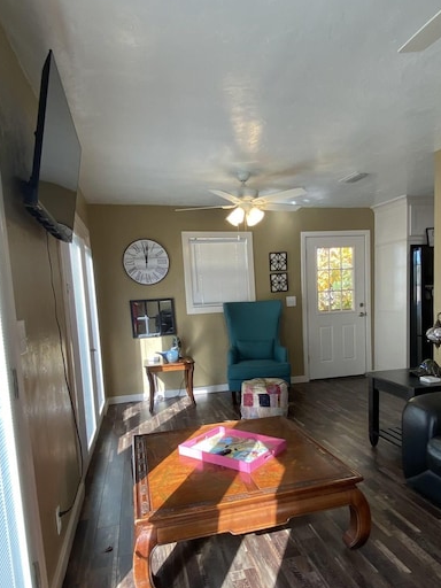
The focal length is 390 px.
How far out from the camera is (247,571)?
1683 mm

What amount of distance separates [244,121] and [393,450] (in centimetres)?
266

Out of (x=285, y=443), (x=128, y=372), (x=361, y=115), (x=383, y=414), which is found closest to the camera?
(x=285, y=443)

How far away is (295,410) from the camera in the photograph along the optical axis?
4.07 m

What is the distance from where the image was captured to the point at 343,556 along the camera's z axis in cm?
173

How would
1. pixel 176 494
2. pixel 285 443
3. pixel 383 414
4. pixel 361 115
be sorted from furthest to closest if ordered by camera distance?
1. pixel 383 414
2. pixel 361 115
3. pixel 285 443
4. pixel 176 494

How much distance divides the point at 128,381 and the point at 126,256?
61.2 inches

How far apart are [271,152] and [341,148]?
559 millimetres

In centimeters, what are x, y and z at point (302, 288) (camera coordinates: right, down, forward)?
(115, -3, 531)

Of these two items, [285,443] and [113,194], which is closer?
[285,443]

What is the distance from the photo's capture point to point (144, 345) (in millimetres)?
4920

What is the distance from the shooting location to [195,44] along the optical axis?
1.90 metres

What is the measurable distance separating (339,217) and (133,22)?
417 cm

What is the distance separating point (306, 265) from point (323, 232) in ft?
1.67

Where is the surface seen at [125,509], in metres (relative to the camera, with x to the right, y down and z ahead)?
(-0.59, 1.37, 2.32)

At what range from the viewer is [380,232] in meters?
5.32

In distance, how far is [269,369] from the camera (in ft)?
13.9

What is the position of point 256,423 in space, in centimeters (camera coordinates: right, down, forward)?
(24, 86, 243)

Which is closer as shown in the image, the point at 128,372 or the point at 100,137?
the point at 100,137

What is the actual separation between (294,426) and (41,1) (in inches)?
91.9

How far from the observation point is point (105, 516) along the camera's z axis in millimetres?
2258

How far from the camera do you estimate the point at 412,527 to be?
6.25 ft
